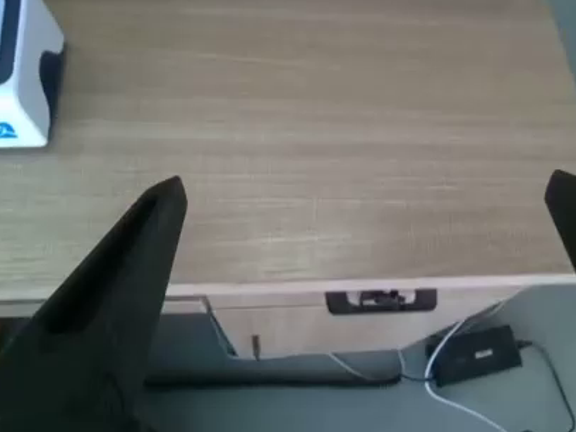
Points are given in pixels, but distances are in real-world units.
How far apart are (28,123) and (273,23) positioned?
0.224 meters

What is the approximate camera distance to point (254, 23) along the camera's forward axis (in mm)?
426

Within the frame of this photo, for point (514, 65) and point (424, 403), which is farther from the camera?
point (424, 403)

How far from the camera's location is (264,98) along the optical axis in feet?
1.280

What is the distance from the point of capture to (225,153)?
362 millimetres

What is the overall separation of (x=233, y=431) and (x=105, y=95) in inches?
31.50

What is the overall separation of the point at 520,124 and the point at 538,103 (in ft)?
0.123

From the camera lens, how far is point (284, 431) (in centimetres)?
96.9

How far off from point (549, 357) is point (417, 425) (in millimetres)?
381

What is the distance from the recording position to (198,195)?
345 mm

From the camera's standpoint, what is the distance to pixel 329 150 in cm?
37.5

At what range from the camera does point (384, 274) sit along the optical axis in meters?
0.334

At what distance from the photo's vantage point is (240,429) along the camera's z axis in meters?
0.965

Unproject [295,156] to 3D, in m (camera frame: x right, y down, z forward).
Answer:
(0.007, -0.048, 0.369)

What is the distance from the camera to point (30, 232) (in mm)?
323

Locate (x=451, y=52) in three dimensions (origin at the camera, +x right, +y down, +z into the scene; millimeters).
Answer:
(160, -160, 437)

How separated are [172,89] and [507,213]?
294 millimetres

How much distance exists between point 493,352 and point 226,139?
0.940 meters

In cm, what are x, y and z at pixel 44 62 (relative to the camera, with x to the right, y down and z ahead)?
(-18.2, -11.5, 35.7)

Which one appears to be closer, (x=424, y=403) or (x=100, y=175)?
(x=100, y=175)

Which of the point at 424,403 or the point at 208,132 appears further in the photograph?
the point at 424,403
